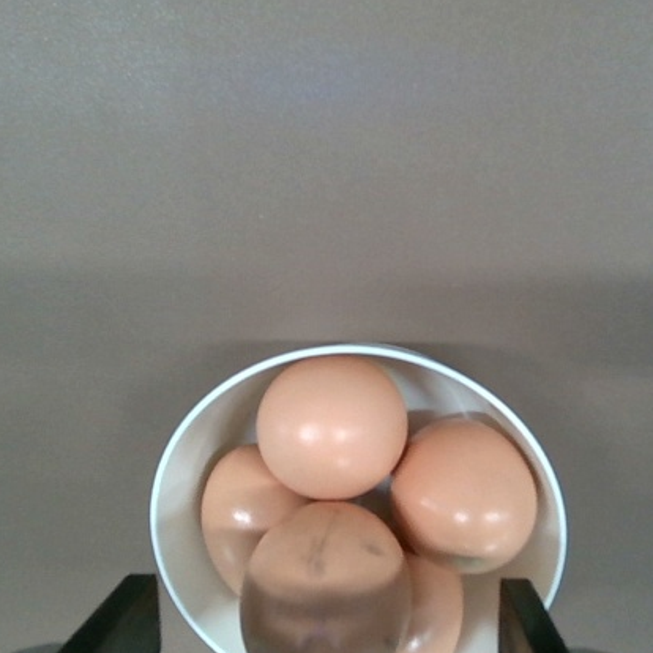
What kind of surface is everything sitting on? A plain grey surface
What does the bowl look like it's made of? It looks like smooth white plastic or ceramic.
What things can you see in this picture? Brown eggs, a white bowl, dark gripper fingers
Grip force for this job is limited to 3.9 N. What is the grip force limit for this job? 3.9 N
